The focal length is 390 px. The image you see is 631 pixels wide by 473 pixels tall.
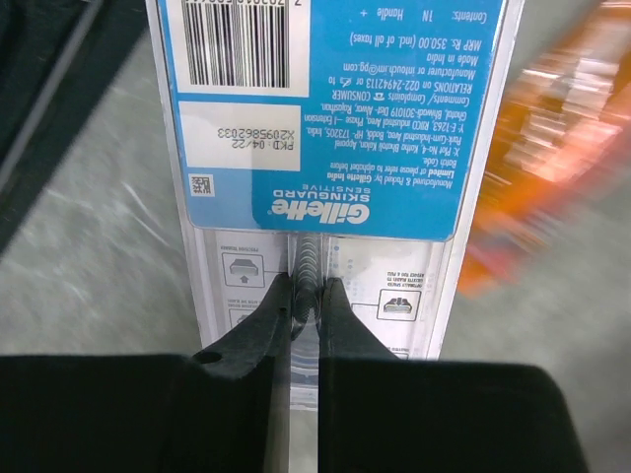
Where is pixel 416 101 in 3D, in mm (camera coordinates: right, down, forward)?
(24, -34, 99)

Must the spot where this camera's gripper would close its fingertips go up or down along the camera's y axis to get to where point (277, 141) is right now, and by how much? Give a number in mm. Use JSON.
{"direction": "up", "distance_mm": 44}

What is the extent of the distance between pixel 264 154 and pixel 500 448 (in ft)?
0.309

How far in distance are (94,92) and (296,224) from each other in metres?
0.094

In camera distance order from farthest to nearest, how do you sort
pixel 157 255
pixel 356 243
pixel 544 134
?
pixel 157 255 → pixel 544 134 → pixel 356 243

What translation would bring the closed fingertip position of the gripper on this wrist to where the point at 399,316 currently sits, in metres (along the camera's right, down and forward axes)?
(0.035, 0.014, 0.001)

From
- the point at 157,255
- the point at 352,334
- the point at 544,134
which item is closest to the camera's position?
the point at 352,334

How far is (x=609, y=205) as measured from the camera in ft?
0.636

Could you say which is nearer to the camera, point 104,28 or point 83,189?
point 104,28

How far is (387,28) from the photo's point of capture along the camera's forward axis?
3.62 inches

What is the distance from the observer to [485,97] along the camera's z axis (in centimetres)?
9.8

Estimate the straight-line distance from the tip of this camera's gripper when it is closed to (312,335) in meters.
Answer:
0.022

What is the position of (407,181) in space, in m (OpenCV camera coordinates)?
(0.024, -0.015, 0.111)

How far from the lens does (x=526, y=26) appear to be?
0.472 ft

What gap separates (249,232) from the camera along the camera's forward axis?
12.2 centimetres

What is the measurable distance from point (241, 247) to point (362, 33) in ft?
0.248

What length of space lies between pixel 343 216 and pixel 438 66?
48 millimetres

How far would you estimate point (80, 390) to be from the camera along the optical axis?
3.2 centimetres

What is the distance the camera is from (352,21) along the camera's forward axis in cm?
9.2

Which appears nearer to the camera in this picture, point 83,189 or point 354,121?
point 354,121

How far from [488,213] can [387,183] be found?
76mm

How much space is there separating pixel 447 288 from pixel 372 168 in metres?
0.061

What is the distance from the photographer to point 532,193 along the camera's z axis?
15.9cm

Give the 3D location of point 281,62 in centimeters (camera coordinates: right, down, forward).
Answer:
(-1.0, -4.3, 9.7)

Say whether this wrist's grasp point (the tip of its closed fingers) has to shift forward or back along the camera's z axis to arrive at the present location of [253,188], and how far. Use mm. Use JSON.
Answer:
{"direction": "back", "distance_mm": 34}

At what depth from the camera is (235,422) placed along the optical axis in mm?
56
